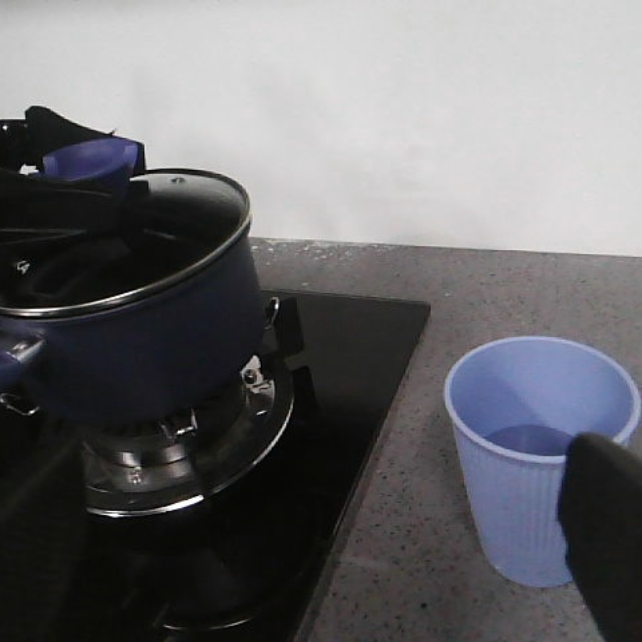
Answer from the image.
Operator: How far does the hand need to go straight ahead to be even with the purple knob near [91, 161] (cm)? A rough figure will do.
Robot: 26 cm.
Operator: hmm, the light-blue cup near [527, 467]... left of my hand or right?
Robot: Hmm, right.
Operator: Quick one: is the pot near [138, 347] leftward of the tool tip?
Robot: Yes.
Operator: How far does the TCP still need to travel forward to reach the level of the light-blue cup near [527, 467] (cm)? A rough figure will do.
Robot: Around 12 cm to go.
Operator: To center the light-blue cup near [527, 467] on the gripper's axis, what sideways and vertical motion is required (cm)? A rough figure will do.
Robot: The gripper should go 8 cm to the right and 8 cm down.
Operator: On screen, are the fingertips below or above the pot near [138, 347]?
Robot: In the picture, the fingertips are below the pot near [138, 347].
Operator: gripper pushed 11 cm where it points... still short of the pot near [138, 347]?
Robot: Yes.
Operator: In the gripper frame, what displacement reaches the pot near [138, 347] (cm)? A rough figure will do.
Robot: In the end effector's own frame, reaching the pot near [138, 347] takes a move of 9 cm to the left, 6 cm down and 19 cm forward.
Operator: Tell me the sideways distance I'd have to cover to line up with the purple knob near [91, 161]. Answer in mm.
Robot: Best guess: 126 mm to the left.
